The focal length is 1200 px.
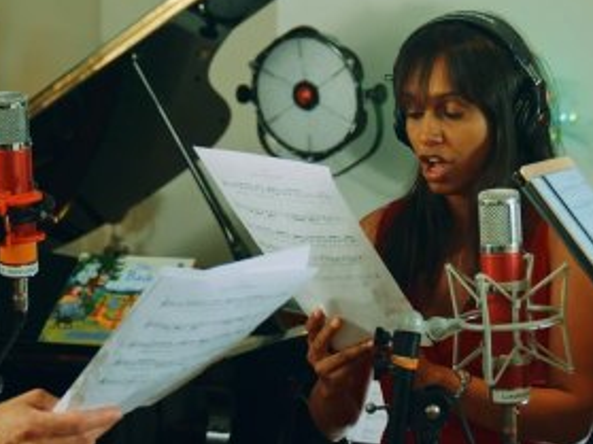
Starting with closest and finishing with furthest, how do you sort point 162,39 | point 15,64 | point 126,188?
1. point 162,39
2. point 126,188
3. point 15,64

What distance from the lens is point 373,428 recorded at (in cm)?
196

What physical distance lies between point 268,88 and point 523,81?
2040 millimetres

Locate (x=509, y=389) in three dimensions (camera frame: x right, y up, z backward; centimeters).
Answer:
(24, -19, -133)

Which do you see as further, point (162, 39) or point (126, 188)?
point (126, 188)

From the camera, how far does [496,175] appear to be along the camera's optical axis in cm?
185

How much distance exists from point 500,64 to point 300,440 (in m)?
1.33

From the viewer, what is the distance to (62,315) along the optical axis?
2904 mm

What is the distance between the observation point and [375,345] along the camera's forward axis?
1363 millimetres

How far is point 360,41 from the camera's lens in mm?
3887

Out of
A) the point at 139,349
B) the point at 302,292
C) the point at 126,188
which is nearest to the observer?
the point at 139,349

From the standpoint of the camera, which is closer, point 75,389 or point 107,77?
point 75,389

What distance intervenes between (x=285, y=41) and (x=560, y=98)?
2.86 ft

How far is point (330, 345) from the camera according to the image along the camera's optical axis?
1.60m

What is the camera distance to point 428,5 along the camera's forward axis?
3.80 metres

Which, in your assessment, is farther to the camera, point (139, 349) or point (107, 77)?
point (107, 77)

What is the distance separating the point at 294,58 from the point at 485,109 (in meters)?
1.99

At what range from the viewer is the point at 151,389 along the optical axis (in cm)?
137

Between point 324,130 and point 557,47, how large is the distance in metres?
0.77

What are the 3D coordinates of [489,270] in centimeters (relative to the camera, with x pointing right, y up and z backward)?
(22, -6, -135)

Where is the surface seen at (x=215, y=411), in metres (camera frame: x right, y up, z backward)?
(-0.17, -0.41, -2.59)

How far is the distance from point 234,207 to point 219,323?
0.19m

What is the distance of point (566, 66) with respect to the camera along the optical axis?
363 cm
